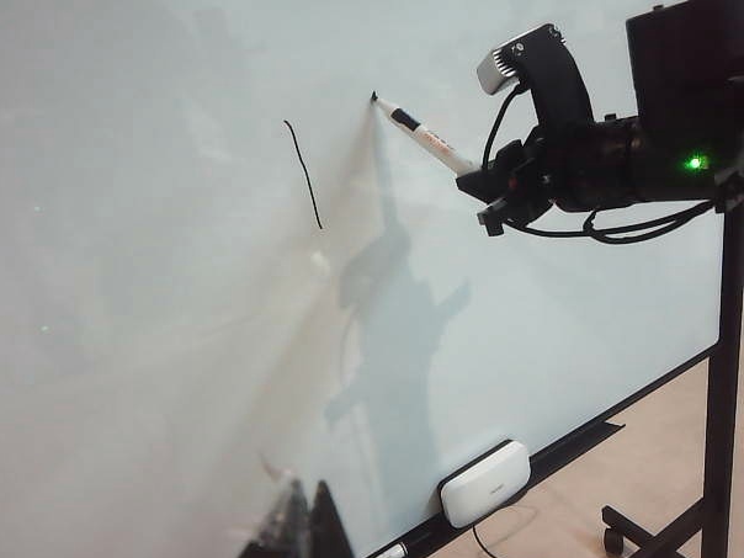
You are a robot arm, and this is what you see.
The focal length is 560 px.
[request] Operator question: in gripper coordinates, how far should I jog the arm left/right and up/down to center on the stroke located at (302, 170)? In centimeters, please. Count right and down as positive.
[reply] (-4.8, 8.2)
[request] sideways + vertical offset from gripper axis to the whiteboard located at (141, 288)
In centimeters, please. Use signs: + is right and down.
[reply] (-17.6, 15.5)
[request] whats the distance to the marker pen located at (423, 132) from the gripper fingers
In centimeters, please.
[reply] 43.4
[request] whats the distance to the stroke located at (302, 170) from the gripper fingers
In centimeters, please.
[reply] 43.7
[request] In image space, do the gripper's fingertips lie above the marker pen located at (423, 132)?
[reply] no
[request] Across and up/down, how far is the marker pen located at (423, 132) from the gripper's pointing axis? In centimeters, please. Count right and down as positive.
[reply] (6.0, 4.7)
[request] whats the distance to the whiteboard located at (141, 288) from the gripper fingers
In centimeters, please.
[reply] 41.0
